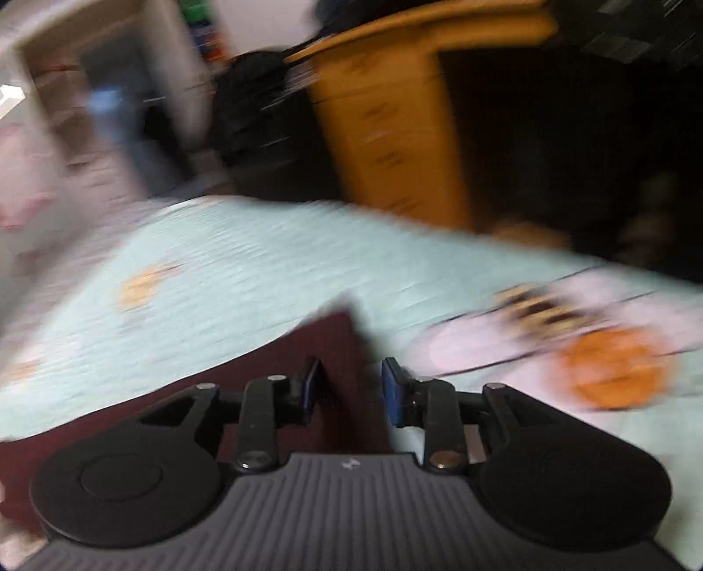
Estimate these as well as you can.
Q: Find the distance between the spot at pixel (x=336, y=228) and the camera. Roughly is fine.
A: Approximately 31cm.
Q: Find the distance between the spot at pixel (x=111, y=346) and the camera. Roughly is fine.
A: Approximately 32cm.
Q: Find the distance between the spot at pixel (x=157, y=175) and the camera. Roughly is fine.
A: Approximately 327cm.
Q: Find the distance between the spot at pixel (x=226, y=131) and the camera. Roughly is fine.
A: Approximately 130cm.
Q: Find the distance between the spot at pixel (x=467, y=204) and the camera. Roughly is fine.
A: Approximately 89cm.
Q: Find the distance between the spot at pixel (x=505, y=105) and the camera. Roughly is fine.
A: Approximately 68cm.
